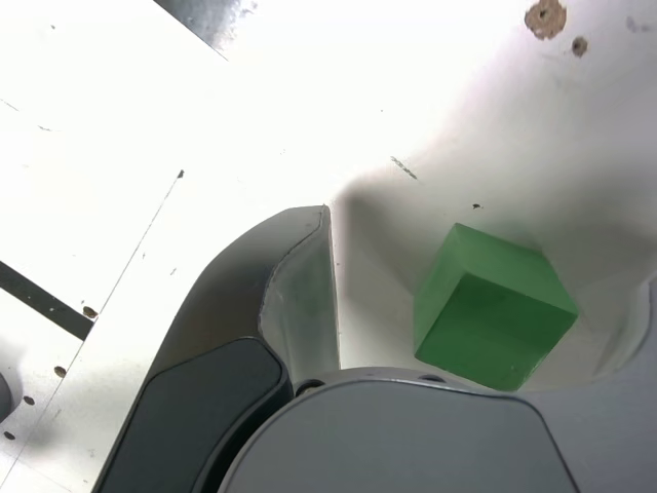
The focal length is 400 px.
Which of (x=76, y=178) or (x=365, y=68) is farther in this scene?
(x=76, y=178)

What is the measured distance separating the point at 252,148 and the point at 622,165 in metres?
0.14

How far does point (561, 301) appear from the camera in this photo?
0.13 m

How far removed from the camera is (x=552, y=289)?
5.35 inches

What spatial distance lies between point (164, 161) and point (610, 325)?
0.20 metres

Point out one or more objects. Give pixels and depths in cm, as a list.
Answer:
- green cube [491,306]: 13.0 cm

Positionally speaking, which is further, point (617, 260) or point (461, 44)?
point (617, 260)

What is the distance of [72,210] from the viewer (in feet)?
0.64

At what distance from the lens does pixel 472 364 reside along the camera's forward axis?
0.462ft

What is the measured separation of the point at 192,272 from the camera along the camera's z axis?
0.651 ft

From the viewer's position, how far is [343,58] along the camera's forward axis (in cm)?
14.2

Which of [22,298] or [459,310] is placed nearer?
[459,310]

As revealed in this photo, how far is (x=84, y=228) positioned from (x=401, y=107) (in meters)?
0.16

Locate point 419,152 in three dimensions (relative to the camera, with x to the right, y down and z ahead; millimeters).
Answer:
(35, -36, 151)

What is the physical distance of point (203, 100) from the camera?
15.8 cm

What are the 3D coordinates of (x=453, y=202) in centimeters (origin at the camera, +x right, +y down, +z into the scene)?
(5.0, -1.7, 15.7)

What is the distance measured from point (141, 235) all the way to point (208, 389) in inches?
5.86

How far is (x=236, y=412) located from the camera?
63 mm
